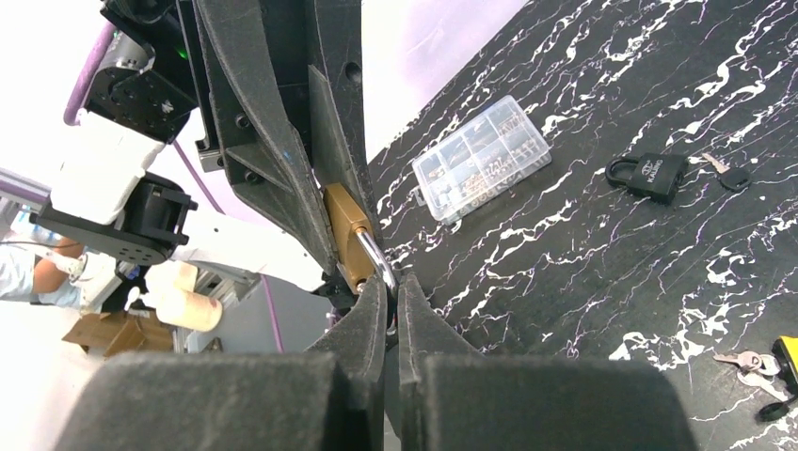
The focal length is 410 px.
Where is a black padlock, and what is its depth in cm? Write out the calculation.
Pixel: (655, 180)
Edge pixels: (614, 160), (681, 182)
Apparent size = sqrt((681 - 614)^2 + (182 - 160)^2) = 71 px
Actual size: about 8.6 cm
Depth = focal length * actual size / apparent size = 410 * 8.6 / 71 = 49.7 cm
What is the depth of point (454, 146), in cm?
68.6
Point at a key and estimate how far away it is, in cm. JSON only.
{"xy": [732, 176], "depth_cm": 46.6}
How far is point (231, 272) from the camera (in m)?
0.896
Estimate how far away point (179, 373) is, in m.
0.034
